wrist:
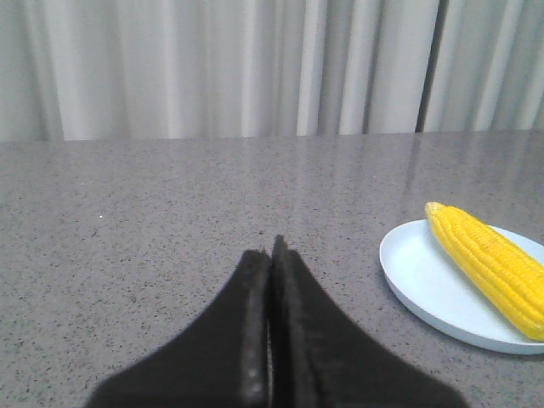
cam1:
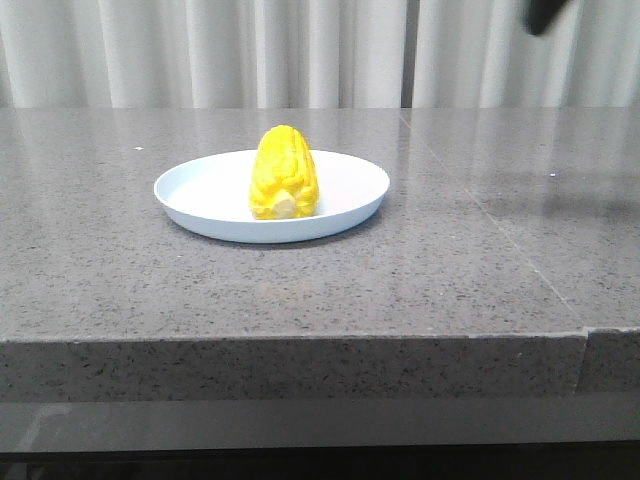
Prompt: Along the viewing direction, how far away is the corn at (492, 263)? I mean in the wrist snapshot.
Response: about 14.1 inches

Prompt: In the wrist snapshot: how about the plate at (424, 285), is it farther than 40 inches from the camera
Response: no

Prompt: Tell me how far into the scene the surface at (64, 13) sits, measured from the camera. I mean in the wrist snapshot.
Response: about 24.9 inches

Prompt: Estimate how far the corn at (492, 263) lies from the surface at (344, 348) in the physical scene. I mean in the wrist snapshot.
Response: about 13.3 inches

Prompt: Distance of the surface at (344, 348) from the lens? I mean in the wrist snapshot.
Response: about 2.8 inches

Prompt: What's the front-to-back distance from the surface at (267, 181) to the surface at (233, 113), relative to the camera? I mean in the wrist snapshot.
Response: about 6.8 inches

